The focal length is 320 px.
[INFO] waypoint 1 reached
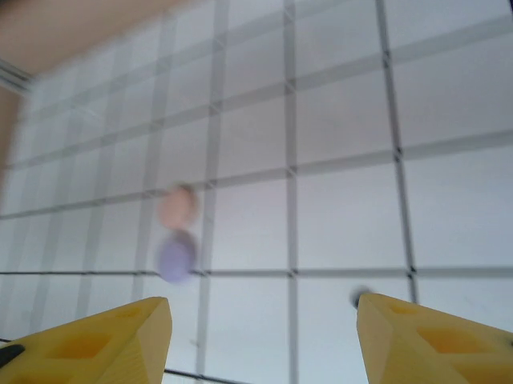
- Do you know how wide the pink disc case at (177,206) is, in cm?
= 4.5
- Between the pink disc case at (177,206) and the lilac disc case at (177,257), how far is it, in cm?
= 5.7
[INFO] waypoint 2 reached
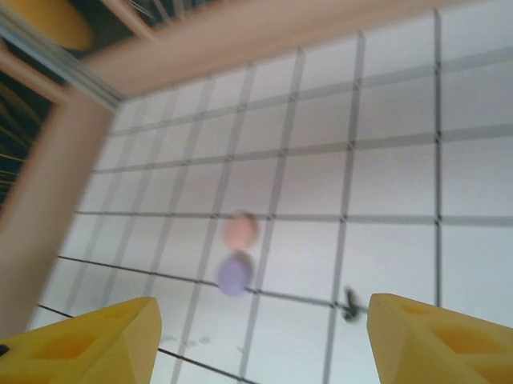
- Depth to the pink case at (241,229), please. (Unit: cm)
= 42.9
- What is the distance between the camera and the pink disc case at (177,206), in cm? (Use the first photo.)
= 35.7
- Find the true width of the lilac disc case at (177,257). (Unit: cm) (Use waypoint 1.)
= 4.4
